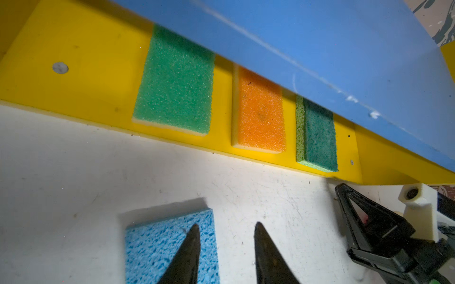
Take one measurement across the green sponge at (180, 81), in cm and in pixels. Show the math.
Actual span ≈ 6.6 cm
Edges: (143, 72), (212, 89)
Span in the image = √((212 − 143)² + (89 − 72)²) = 71 px
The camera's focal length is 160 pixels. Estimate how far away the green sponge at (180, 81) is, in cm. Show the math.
Distance = focal length × actual span / span in the image = 160 × 6.6 / 71 = 14.9 cm
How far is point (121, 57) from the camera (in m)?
0.16
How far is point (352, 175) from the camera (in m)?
0.30
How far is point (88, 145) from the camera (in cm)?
14.0
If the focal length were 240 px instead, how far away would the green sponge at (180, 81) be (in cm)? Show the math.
Distance = focal length × actual span / span in the image = 240 × 6.6 / 71 = 22.3 cm
